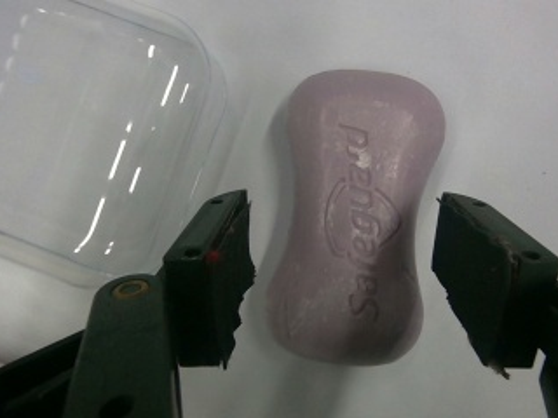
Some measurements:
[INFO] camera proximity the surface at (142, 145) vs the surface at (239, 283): the surface at (239, 283)
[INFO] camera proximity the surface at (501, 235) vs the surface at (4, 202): the surface at (501, 235)
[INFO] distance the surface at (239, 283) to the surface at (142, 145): 8.2 centimetres
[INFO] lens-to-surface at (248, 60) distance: 14.2 centimetres
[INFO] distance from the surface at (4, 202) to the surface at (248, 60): 10.9 centimetres
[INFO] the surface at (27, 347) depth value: 15.4 centimetres
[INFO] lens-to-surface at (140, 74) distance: 14.6 centimetres
